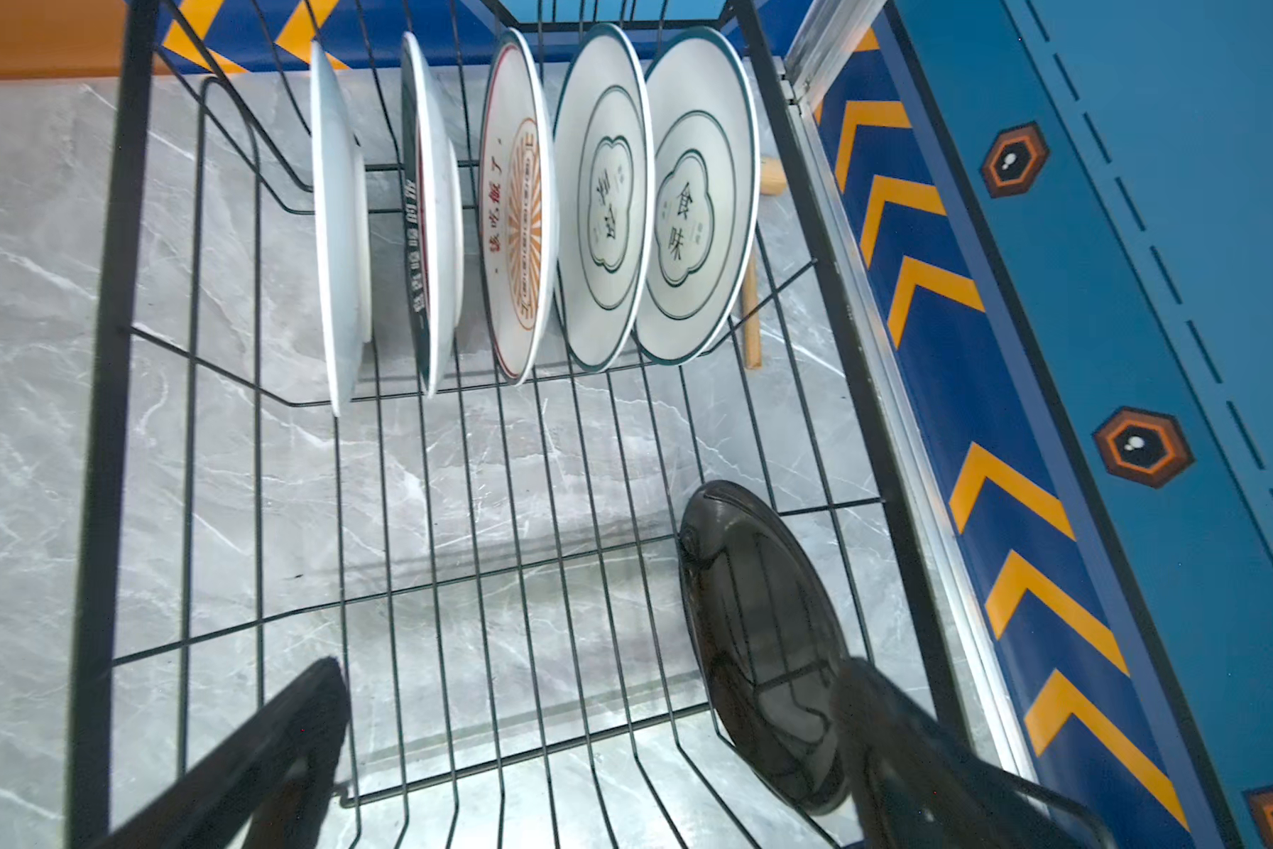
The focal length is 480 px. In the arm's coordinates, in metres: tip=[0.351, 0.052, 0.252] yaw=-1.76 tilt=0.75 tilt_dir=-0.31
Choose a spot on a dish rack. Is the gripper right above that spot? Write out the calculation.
Dish rack: pixel (444, 539)
Spot straight below the gripper: (552, 593)
Offset right in the picture ≈ -0.072 m
Offset up in the picture ≈ 0.033 m
Picture right, in the arm's axes = (cos(yaw), sin(yaw)) = (cos(-1.76), sin(-1.76)) = (-0.188, -0.982)
Picture up, in the arm's axes = (-sin(yaw), cos(yaw)) = (0.982, -0.188)
Move = offset right × picture right + offset up × picture up = -0.072 × (-0.188, -0.982) + 0.033 × (0.982, -0.188) = (0.046, 0.064) m
Target = tip + move = (0.351, 0.052) + (0.046, 0.064) = (0.397, 0.116) m
Length of the move = √(0.046² + 0.064²) = 0.079 m
Lined up (within 0.02 m)? 0.079 ≥ 0.02, so no
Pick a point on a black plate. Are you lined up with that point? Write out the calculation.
Black plate: pixel (757, 604)
Spot straight below the gripper: (552, 593)
Offset right in the picture ≈ 0.103 m
Offset up in the picture ≈ -0.001 m
Picture right, in the arm's axes = (cos(yaw), sin(yaw)) = (cos(-1.76), sin(-1.76)) = (-0.188, -0.982)
Picture up, in the arm's axes = (-sin(yaw), cos(yaw)) = (0.982, -0.188)
Move = offset right × picture right + offset up × picture up = 0.103 × (-0.188, -0.982) + (-0.001) × (0.982, -0.188) = (-0.020, -0.101) m
Target = tip + move = (0.351, 0.052) + (-0.020, -0.101) = (0.331, -0.049) m
Length of the move = √((-0.020)² + (-0.101)²) = 0.103 m
Lined up (within 0.02 m)? 0.103 ≥ 0.02, so no
